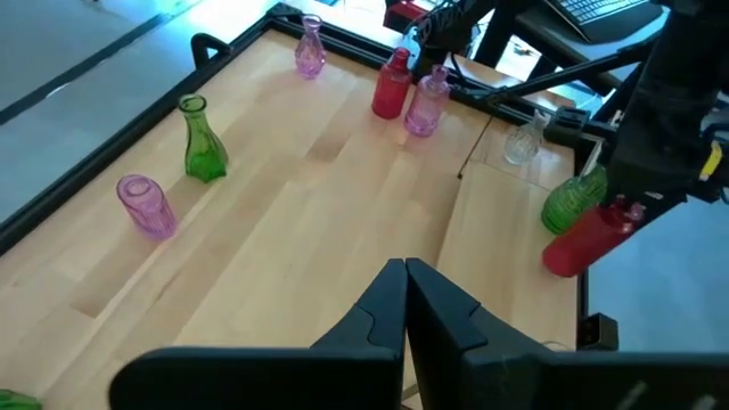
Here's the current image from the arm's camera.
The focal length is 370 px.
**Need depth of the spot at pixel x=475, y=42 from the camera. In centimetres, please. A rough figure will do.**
The camera is 108 cm from the spot at pixel x=475, y=42.

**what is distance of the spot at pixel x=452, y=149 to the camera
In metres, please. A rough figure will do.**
That's 0.70 m.

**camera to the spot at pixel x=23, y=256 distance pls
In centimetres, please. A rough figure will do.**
About 45 cm.

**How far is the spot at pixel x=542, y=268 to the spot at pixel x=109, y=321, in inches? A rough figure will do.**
About 22 in apart.

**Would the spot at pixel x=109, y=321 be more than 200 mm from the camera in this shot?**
Yes

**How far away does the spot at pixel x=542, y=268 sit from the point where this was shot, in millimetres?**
It's 524 mm away.

